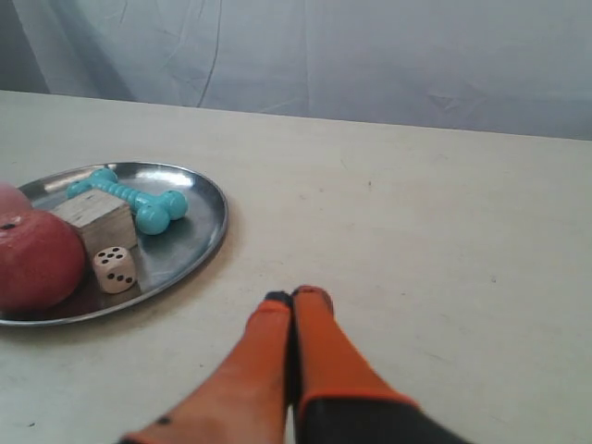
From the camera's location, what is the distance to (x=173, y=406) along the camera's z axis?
29.5 centimetres

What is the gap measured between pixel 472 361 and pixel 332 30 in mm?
566

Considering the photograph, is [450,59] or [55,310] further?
[450,59]

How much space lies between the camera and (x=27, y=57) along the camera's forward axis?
40.36 inches

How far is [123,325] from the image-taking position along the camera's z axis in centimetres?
35.7

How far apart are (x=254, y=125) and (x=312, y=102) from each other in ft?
0.55

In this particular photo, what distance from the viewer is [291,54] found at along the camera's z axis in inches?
30.69

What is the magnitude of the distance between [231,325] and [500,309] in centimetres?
20.9

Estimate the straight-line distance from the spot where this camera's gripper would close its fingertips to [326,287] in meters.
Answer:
0.27

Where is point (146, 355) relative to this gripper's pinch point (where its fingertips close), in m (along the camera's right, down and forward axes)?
(-0.106, 0.077, 0.211)

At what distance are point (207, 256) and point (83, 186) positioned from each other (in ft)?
0.60

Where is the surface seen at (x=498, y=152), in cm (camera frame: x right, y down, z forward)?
(25.9, -6.6, 58.4)

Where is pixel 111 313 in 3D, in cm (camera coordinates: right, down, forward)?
(-14.0, 8.3, 35.2)

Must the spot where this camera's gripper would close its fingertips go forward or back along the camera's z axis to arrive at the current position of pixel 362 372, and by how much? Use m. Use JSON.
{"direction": "back", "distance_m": 0.040}

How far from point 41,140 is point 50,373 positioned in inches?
18.12

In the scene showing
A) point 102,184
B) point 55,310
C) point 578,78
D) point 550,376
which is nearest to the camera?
point 550,376

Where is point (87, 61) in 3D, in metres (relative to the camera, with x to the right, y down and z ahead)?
(-0.435, -0.300, 0.967)

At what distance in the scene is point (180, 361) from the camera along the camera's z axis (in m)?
0.33

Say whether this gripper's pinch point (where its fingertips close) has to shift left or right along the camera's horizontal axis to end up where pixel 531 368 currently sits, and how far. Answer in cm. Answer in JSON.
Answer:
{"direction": "right", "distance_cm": 16.1}

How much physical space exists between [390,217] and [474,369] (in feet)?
0.61

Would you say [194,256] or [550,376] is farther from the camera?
[194,256]

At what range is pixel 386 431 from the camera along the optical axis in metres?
0.06

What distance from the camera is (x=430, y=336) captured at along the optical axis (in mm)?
337

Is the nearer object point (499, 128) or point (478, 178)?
point (478, 178)

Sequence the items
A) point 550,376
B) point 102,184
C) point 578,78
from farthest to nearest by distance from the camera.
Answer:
point 578,78
point 102,184
point 550,376

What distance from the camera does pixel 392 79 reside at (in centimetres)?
73.8

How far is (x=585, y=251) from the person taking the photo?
41.3 centimetres
